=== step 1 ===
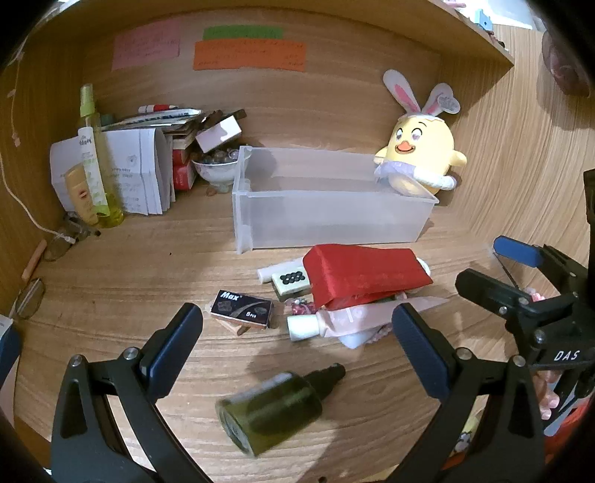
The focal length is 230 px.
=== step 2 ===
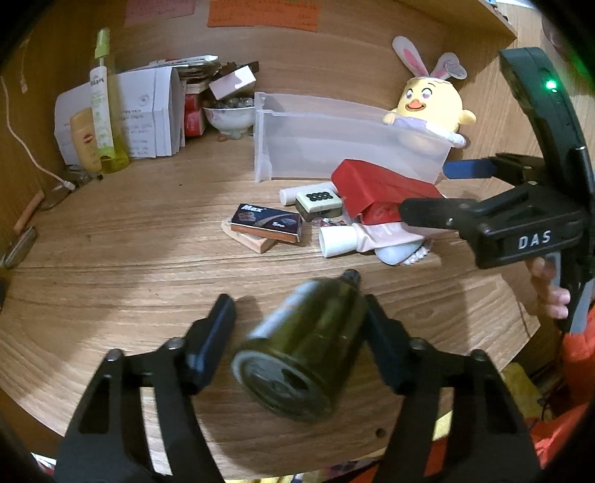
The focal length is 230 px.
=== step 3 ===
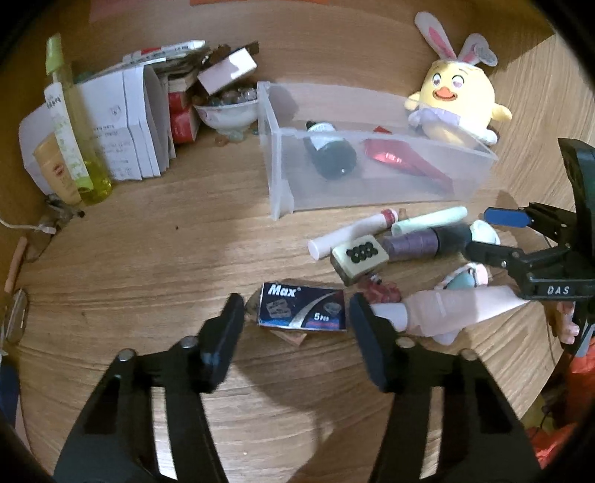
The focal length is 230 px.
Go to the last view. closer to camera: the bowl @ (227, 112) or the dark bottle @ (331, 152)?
dark bottle
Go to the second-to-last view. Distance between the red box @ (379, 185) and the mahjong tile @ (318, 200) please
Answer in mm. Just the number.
53
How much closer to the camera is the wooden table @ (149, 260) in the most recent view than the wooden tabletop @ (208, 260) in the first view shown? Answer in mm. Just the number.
90
